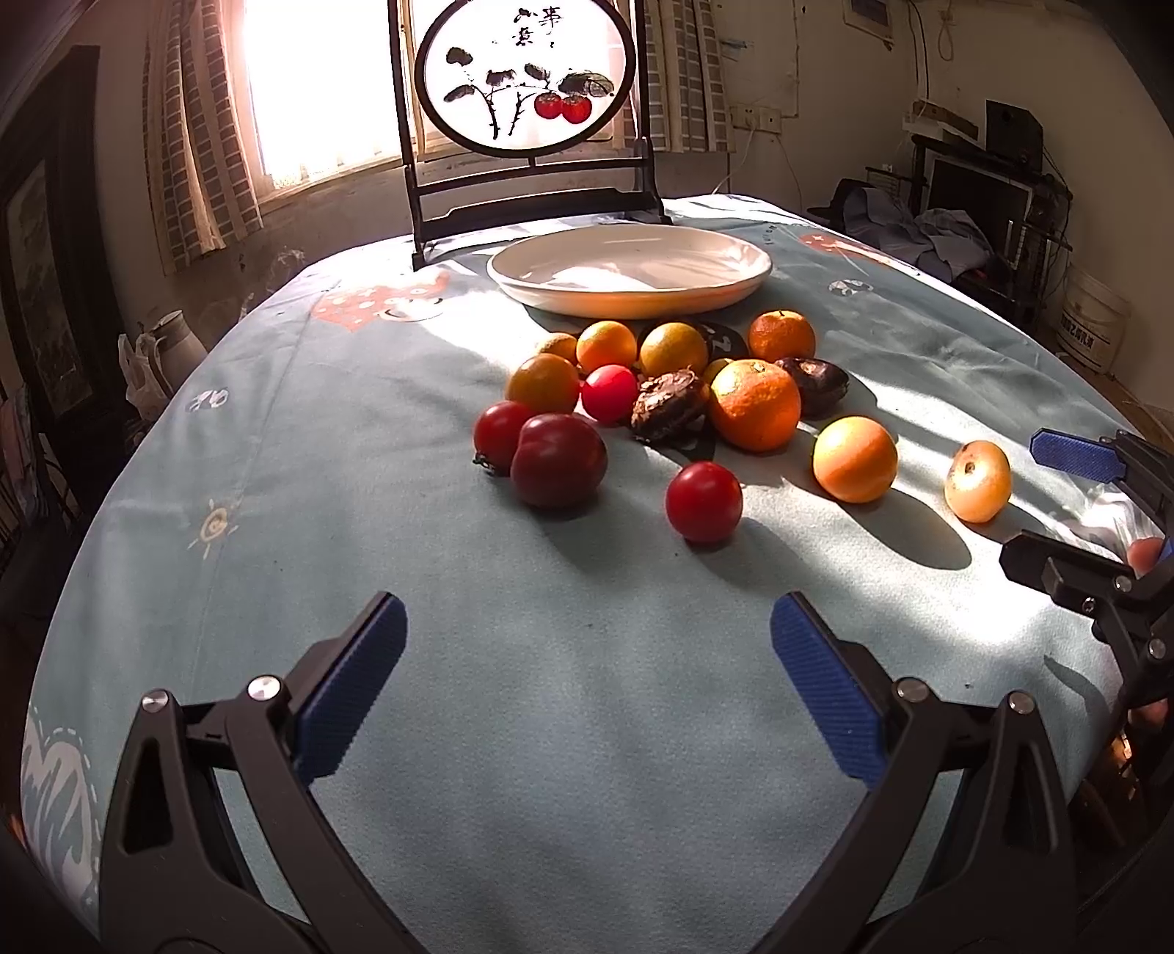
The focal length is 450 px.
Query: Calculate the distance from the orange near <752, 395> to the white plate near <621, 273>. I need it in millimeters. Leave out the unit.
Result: 265
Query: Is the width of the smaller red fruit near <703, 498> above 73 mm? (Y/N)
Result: N.
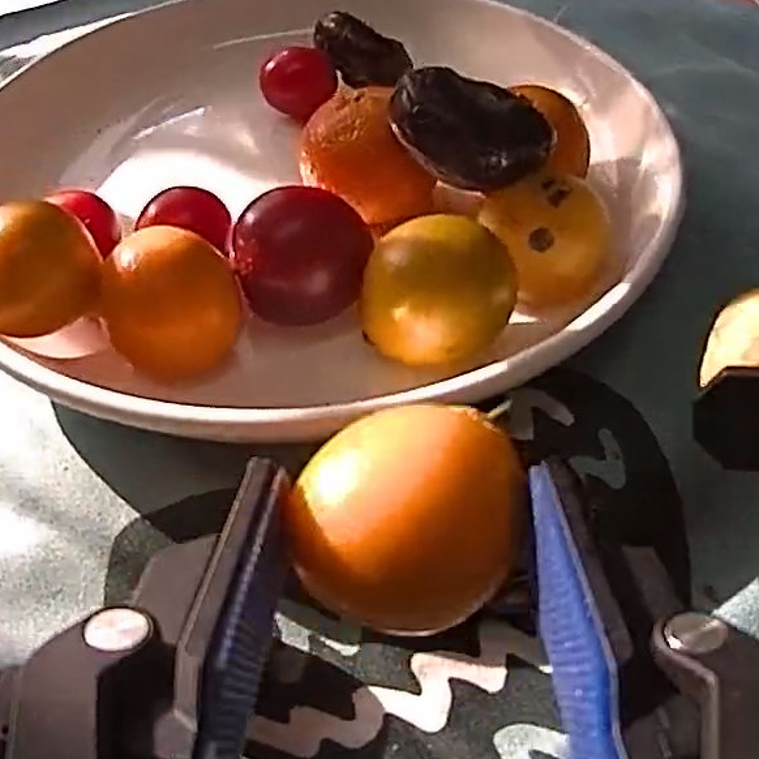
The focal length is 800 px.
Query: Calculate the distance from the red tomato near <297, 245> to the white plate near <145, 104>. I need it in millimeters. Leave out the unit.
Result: 151
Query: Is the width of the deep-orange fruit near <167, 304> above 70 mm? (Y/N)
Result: N.
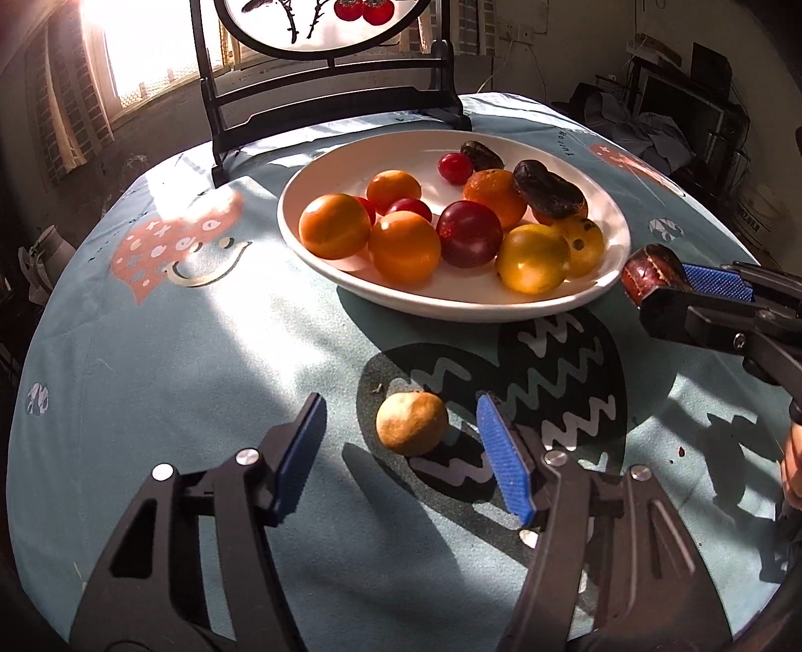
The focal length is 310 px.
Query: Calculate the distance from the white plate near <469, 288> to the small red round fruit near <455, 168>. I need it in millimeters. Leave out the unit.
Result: 134
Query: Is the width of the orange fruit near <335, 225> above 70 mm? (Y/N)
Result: N.
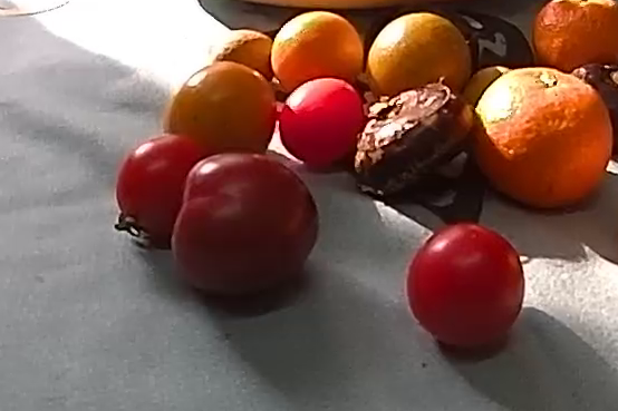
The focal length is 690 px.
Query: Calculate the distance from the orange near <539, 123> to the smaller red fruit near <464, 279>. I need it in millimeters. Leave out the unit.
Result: 63
